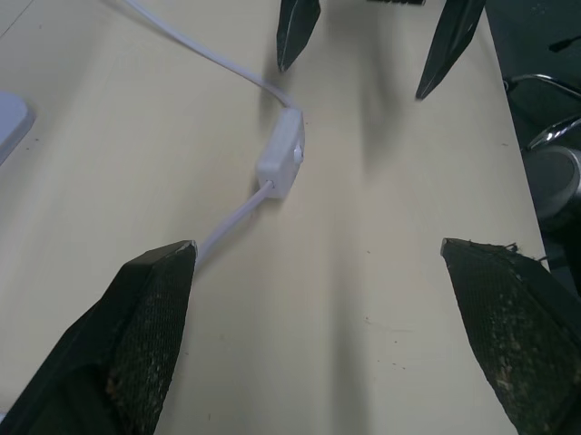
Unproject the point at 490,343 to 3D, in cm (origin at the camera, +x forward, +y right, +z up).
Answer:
(7.8, 4.4, -2.8)

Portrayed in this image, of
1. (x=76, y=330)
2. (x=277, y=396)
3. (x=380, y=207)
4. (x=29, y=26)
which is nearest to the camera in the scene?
(x=76, y=330)

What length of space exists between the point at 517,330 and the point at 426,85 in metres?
0.13

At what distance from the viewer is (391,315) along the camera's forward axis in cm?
17.4

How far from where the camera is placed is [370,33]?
288 mm

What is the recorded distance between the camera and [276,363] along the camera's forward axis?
161 millimetres

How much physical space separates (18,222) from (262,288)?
0.461 feet

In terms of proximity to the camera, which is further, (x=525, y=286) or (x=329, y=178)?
(x=329, y=178)

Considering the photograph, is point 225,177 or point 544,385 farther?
point 225,177

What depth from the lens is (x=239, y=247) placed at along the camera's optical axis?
0.19m

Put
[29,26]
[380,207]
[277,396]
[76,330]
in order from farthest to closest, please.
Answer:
[29,26]
[380,207]
[277,396]
[76,330]

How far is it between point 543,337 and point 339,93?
22.0 cm

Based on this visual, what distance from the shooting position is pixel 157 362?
7.2cm

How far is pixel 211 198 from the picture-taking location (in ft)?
0.68

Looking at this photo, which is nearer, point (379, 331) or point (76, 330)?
point (76, 330)

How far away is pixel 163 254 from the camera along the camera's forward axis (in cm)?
8.5

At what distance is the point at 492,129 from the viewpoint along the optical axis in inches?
9.81

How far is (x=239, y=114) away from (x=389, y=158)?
4.07 inches

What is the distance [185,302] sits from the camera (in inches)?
3.62

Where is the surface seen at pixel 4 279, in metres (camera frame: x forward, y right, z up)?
(0.178, -0.144, -0.031)

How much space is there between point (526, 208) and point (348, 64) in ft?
0.52

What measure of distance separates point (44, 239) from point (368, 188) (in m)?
0.18

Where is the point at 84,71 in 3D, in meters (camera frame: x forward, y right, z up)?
(0.253, -0.147, 0.106)
